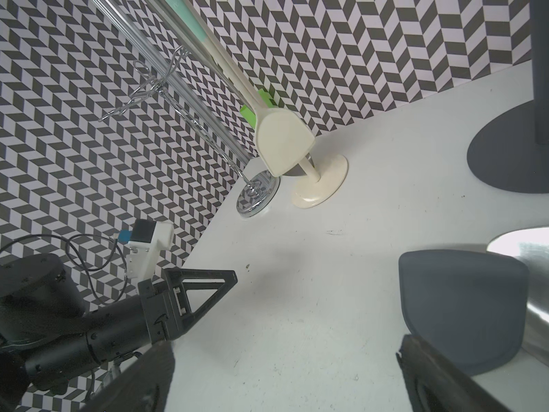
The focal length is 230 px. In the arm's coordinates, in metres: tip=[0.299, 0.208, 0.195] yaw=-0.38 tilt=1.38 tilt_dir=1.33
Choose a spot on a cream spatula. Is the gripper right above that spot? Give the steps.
Cream spatula: at (284, 143)
Going straight down, the gripper lands: below the image
Error right in the image: about -0.026 m
Error up in the image: about 0.362 m
Image right, in the arm's axes = (cos(yaw), sin(yaw)) = (cos(-0.38), sin(-0.38)) = (0.929, -0.371)
Image up, in the arm's axes = (-sin(yaw), cos(yaw)) = (0.371, 0.929)
Move = error right * image right + error up * image up = -0.026 * (0.929, -0.371) + 0.362 * (0.371, 0.929) = (0.110, 0.346) m
Goal = tip + move = (0.299, 0.208) + (0.110, 0.346) = (0.409, 0.554) m
Length of the move = sqrt(0.110^2 + 0.346^2) = 0.363 m
Lined up (within 0.02 m)? 0.363 >= 0.02, so no
